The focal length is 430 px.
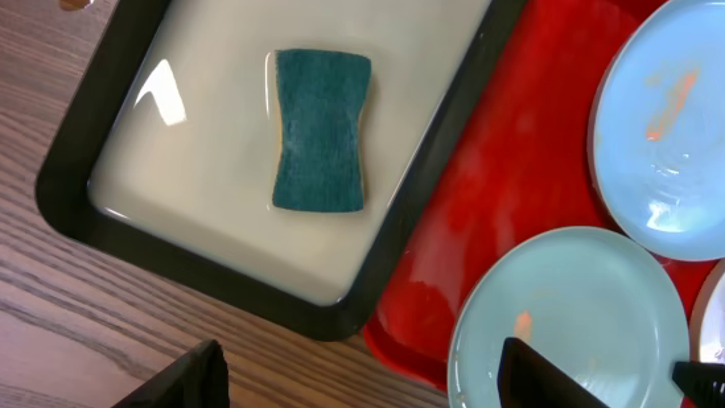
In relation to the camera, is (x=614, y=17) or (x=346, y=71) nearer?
(x=346, y=71)

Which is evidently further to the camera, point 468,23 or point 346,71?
point 468,23

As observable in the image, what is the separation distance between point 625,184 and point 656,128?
0.044 meters

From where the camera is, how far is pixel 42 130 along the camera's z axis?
0.803 feet

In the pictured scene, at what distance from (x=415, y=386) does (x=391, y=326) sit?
50 millimetres

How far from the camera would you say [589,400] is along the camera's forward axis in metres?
0.066

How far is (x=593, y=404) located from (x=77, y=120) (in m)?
0.244

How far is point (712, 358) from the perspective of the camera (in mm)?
324

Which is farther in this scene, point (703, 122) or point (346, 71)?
point (703, 122)

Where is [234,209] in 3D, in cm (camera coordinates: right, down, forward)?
(-7.9, 0.3, 26.3)

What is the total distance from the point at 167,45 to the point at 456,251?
21.9cm

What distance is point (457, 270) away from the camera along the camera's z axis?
0.954 feet

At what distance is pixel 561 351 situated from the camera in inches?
11.87

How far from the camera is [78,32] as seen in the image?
243 mm

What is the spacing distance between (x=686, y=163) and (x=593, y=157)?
8.4 centimetres

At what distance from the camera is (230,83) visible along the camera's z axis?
25.6cm

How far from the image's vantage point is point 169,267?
0.236m

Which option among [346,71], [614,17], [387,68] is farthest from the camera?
[614,17]

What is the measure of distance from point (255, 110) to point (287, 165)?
0.045 metres

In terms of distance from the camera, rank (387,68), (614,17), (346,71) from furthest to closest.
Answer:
1. (614,17)
2. (387,68)
3. (346,71)

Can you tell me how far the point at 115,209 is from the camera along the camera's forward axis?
0.251 m

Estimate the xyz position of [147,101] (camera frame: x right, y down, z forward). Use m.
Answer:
(-0.125, -0.060, 0.249)

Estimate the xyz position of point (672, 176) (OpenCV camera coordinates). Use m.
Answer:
(0.223, -0.020, 0.305)
